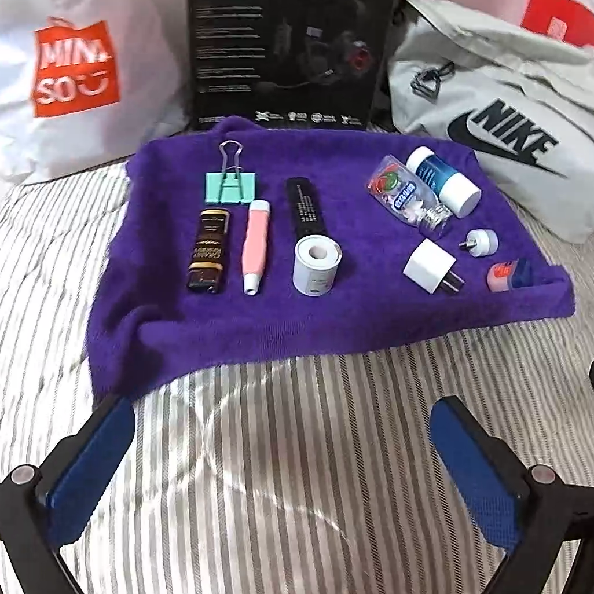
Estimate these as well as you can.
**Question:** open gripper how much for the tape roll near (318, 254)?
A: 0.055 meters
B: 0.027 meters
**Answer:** B

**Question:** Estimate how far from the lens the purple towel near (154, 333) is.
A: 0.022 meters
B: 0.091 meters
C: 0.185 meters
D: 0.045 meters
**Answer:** C

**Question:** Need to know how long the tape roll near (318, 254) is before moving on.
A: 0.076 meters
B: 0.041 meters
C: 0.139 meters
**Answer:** B

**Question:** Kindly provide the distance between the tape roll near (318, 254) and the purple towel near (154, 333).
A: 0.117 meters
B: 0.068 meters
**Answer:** A

